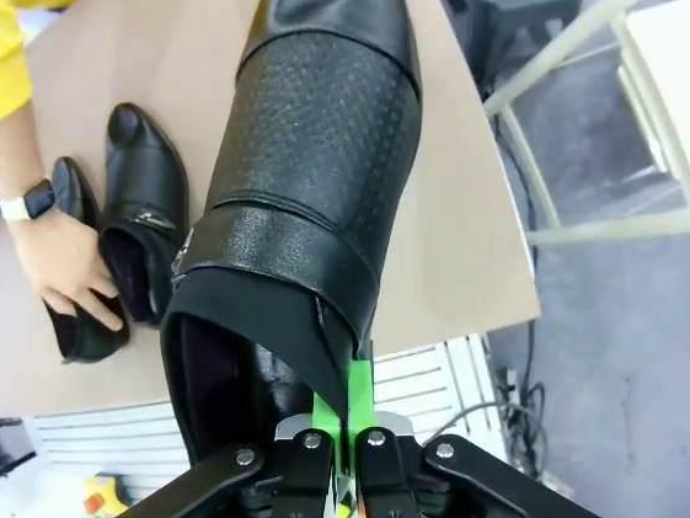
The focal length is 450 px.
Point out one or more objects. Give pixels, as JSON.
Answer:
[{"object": "held shoe", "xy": [313, 181]}]

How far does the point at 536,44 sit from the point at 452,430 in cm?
102.5

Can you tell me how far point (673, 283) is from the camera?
1.13m

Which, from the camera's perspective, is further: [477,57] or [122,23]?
[477,57]

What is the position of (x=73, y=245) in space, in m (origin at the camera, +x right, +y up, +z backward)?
(-0.301, 0.015, -0.434)

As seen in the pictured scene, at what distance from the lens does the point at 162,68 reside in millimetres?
483

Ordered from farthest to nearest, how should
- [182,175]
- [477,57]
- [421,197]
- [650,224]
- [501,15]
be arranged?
[477,57]
[501,15]
[650,224]
[182,175]
[421,197]

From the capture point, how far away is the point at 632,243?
1157mm

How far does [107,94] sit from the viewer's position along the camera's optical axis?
1.663 feet

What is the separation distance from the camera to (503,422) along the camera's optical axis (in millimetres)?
583

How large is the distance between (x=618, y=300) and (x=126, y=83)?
1.35 metres

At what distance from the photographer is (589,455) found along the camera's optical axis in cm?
125.5

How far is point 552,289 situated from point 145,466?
116.5cm

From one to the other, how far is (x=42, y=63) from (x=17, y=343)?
1.542ft

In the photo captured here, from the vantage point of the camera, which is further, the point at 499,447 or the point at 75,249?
the point at 499,447

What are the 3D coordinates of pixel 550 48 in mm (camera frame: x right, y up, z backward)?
(407, 415, -752)

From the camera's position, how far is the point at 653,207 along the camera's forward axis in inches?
44.41

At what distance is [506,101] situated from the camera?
102.1 cm
